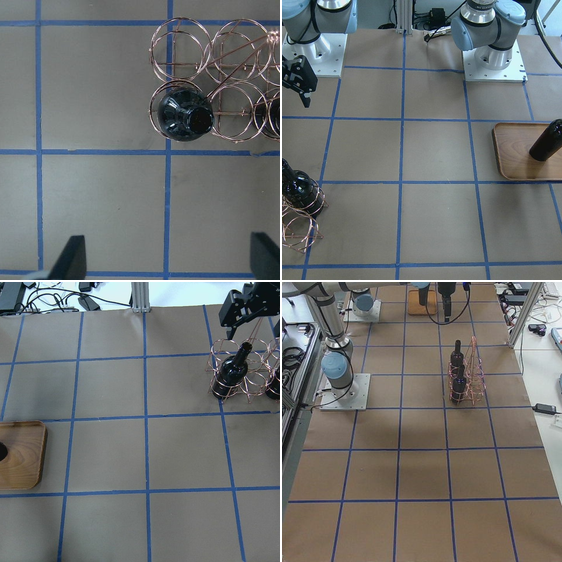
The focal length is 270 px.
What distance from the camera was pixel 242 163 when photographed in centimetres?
50.5

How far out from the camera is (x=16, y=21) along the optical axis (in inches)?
19.73

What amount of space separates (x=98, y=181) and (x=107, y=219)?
75mm

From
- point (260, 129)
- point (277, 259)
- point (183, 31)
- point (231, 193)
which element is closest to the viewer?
point (277, 259)

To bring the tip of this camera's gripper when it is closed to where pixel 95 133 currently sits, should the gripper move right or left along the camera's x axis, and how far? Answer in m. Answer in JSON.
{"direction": "left", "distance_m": 0.099}

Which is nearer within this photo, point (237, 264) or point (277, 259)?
point (277, 259)

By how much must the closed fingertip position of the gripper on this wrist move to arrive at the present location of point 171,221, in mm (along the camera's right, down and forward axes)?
(44, 99, 358)

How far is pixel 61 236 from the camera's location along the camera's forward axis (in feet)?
1.730

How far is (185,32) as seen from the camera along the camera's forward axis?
1.585ft

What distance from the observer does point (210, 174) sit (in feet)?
1.670

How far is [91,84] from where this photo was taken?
50.5 cm

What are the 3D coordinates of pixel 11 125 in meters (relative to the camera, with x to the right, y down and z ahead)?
(-0.242, -0.028, 0.515)

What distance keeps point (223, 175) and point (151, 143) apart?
0.150m

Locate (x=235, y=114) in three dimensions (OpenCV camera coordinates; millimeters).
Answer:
(176, -48, 496)

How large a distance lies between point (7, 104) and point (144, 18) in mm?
301

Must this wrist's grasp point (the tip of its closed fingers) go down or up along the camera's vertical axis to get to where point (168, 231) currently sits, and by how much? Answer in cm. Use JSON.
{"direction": "down", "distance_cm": 11.7}

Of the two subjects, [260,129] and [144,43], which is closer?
[260,129]

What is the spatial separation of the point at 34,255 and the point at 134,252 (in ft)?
0.639

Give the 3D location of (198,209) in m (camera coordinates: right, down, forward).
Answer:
(0.110, 0.133, 0.514)

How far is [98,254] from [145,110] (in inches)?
11.49

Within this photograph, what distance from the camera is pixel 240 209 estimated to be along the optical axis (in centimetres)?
51.2

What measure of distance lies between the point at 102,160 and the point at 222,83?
256 millimetres

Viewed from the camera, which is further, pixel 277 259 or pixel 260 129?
pixel 260 129

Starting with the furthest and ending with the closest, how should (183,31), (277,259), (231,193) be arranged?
(231,193), (183,31), (277,259)

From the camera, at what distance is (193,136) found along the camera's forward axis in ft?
1.119

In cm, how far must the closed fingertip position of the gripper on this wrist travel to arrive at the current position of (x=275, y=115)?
30.6

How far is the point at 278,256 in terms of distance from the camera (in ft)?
0.379
